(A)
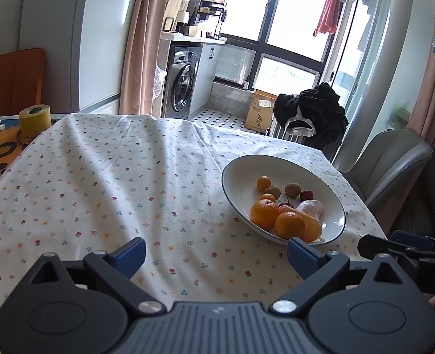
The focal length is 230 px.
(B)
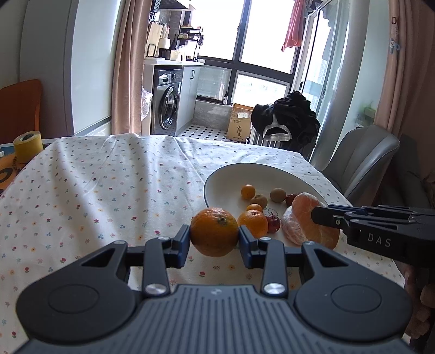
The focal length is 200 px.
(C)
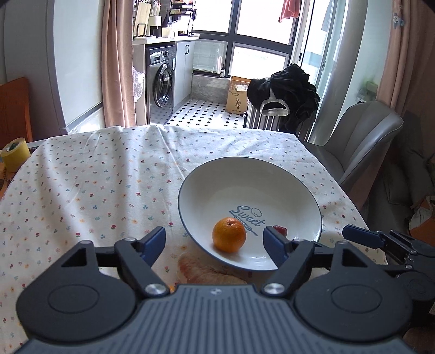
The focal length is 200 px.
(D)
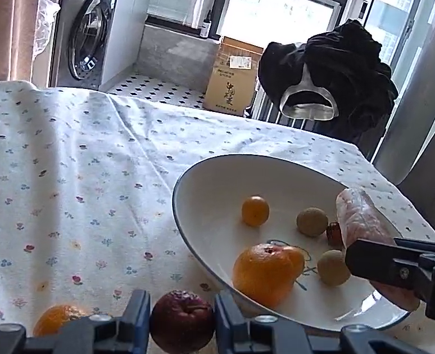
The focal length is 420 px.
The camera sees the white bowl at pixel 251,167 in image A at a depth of 15.4 inches.
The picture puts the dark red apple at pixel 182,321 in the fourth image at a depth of 4.9 inches.
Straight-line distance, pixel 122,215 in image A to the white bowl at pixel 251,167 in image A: 8.9 inches.
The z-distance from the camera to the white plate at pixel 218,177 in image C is 12.8 inches.
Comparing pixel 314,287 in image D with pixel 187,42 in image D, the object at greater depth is pixel 187,42 in image D.
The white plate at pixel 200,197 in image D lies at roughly 13.0 inches from the camera.
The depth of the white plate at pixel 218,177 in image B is 12.6 inches.
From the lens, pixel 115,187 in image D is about 13.9 inches away.
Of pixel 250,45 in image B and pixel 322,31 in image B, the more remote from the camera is pixel 250,45 in image B.
